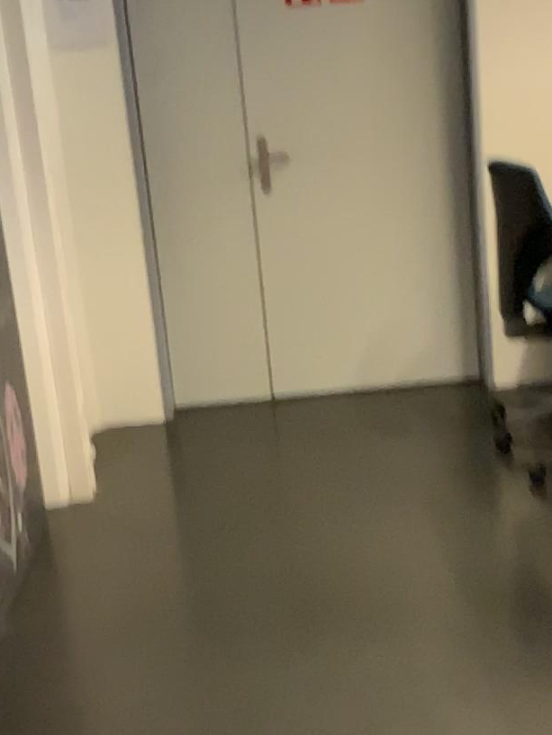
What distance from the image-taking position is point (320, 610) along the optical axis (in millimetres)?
3786

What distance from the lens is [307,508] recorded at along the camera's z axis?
14.9 feet

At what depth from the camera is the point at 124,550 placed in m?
4.35

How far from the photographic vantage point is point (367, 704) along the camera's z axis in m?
3.24
